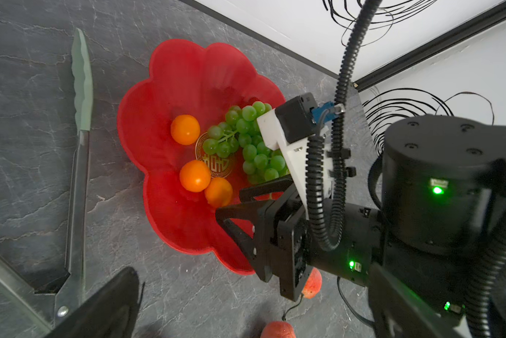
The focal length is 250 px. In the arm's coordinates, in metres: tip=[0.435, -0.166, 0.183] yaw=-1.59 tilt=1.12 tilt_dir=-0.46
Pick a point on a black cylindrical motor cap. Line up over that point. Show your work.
Black cylindrical motor cap: at (447, 141)
Going straight down, the gripper lands at: (115, 278)
Gap right in the image ≈ 0.089 m
Gap up in the image ≈ 0.061 m
Image right, in the arm's axes = (cos(yaw), sin(yaw)) = (cos(-1.59), sin(-1.59)) = (-0.019, -1.000)
Image up, in the arm's axes = (-sin(yaw), cos(yaw)) = (1.000, -0.019)
Move = gap right · image right + gap up · image up = 0.089 · (-0.019, -1.000) + 0.061 · (1.000, -0.019) = (0.059, -0.090) m
New position = tip + move = (0.435, -0.166) + (0.059, -0.090) = (0.494, -0.256) m
Length of the move = √(0.059² + (-0.090)²) = 0.108 m
Lined up to begin with (within 0.02 m)? 0.108 ≥ 0.02, so no
